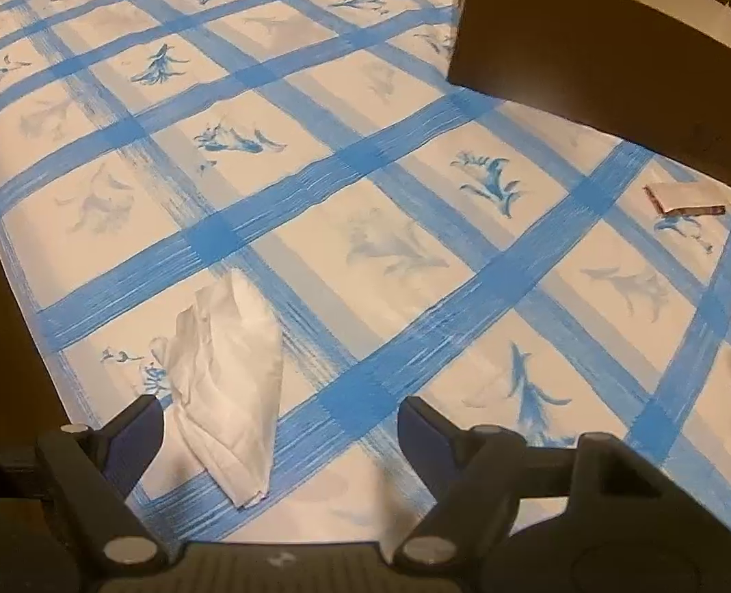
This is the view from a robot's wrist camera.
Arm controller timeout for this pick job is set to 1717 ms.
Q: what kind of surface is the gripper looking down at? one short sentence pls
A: It's a surface covered with a white cloth that has blue checked bands and a floral print.
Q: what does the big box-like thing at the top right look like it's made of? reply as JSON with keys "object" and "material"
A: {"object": "brown box-like thing", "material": "cardboard"}
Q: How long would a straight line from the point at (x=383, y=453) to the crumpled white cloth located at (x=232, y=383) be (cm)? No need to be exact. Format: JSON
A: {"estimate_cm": 7}
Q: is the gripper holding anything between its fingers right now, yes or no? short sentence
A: No, nothing is gripped between the fingers.
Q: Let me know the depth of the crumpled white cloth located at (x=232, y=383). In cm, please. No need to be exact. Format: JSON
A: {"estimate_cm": 20}
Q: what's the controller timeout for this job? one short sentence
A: The controller timeout is 1717 ms.
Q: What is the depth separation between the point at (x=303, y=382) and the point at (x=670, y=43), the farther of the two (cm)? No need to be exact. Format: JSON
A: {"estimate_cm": 7}
